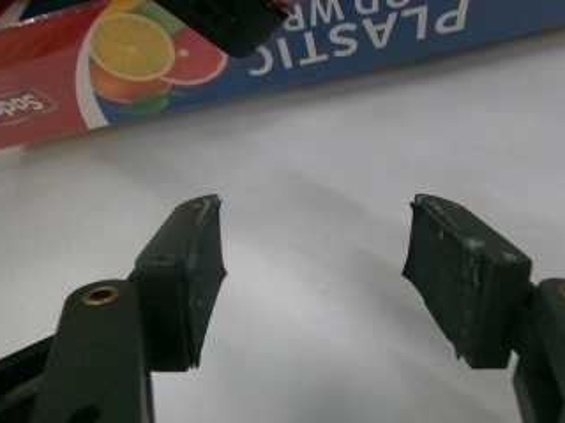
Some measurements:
Operator: From where this photo was taken, how far away is the surface at column 549, row 57, in cm? No need to be exact. Just the number.
Robot: 16
Operator: What's the camera depth reading for the plastic wrap box located at column 36, row 80, in cm? No need to be exact. Just the number.
Robot: 17
Operator: The surface at column 548, row 258 is how far from the camera, in cm? No need to be exact. Just the number.
Robot: 12
Operator: farther from camera: the surface at column 334, row 353 than the surface at column 36, row 194? (Y/N)
Robot: N
Operator: Depth order question: does the surface at column 249, row 399 come after the surface at column 315, row 51 going away from the camera? (Y/N)
Robot: N
Operator: Could you estimate how far the surface at column 57, row 212 is from the camera, in cm? No need to be exact. Just the number.
Robot: 19
Operator: Taking depth into account, what's the distance between the surface at column 334, row 353 and the plastic wrap box located at column 36, row 80, in cm? No need to be exact. Just the number.
Robot: 17
